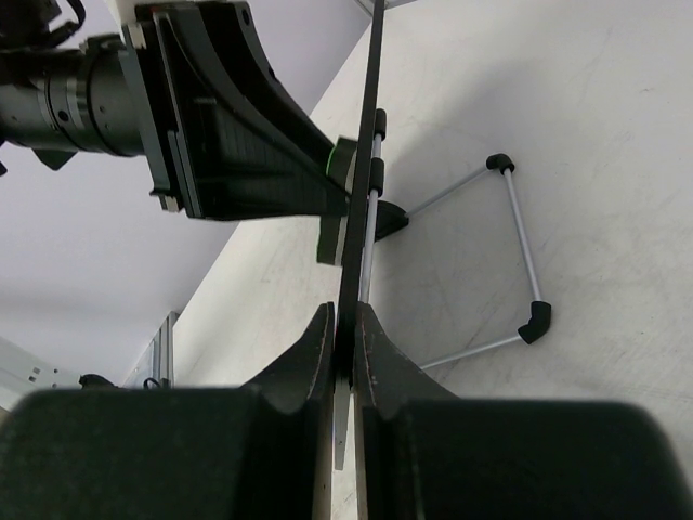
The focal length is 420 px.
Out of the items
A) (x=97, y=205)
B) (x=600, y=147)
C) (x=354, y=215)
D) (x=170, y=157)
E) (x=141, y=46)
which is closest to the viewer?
(x=354, y=215)

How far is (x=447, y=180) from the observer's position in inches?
14.77

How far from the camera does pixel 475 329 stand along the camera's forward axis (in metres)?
0.28

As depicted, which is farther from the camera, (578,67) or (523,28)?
(523,28)

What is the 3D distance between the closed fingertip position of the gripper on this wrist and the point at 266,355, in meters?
0.36

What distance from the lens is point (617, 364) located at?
206 millimetres

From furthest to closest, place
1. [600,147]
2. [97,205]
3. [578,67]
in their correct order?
[97,205], [578,67], [600,147]

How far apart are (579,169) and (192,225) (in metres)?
0.71

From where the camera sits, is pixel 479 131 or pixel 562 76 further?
pixel 479 131

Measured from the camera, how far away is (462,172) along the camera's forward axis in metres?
0.36

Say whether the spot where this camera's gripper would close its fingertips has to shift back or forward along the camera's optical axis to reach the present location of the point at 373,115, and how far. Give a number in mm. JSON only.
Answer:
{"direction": "forward", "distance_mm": 24}

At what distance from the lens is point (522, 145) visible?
1.060ft

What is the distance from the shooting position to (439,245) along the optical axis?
0.34 meters

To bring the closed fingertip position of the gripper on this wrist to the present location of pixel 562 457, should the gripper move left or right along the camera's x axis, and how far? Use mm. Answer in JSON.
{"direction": "right", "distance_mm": 17}

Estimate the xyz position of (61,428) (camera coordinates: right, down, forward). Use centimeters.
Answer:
(-2.2, 1.3, 3.2)

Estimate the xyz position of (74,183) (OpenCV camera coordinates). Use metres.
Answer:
(-0.467, -0.140, 0.714)

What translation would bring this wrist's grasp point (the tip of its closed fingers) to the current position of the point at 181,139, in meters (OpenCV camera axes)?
(-0.079, -0.079, 0.054)

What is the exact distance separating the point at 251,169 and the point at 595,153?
0.710ft

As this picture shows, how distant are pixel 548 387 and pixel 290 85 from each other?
719 millimetres

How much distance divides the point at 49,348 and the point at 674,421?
96.4 cm

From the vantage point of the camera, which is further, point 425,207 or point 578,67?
point 425,207

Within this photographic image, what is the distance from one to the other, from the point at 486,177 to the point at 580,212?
0.306 feet

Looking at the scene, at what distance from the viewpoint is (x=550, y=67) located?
0.34m

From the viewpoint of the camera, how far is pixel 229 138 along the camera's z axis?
21.1 cm

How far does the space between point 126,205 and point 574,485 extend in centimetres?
84.8

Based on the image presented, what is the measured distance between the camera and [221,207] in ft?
0.76

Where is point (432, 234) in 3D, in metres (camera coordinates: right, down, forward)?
(0.071, -0.026, 0.356)
